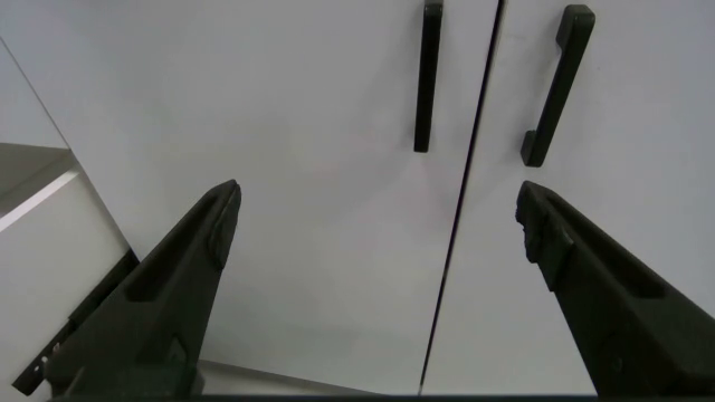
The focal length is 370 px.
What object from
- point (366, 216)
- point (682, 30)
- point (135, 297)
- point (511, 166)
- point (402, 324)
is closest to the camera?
point (135, 297)

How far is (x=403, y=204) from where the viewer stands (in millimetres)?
323

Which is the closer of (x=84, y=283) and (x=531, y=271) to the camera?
(x=531, y=271)

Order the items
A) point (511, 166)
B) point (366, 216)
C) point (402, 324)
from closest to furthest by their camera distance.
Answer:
point (511, 166) → point (366, 216) → point (402, 324)

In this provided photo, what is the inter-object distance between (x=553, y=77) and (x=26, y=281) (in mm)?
523

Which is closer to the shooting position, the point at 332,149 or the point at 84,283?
the point at 332,149

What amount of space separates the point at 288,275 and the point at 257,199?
0.11 metres

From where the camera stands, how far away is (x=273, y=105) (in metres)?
0.30

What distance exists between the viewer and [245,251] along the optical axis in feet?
1.36

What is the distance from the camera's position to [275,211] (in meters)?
0.37

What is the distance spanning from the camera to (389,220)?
1.109ft

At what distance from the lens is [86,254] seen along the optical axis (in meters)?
0.44

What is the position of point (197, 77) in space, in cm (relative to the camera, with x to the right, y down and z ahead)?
(-12.8, -10.2, 29.3)

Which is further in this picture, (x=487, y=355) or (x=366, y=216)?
(x=487, y=355)

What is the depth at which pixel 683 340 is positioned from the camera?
65 mm

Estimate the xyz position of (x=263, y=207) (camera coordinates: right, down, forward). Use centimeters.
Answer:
(-9.4, 0.5, 37.1)

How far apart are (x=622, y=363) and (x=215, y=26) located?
0.29m

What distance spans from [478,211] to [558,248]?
0.22 m

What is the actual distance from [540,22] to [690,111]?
0.376 ft

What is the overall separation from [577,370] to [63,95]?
601mm

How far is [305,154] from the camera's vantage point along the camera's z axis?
1.057ft

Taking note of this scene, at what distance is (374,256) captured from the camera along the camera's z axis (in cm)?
37.1

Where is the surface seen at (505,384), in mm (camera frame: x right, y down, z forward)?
(190, 231, 455)
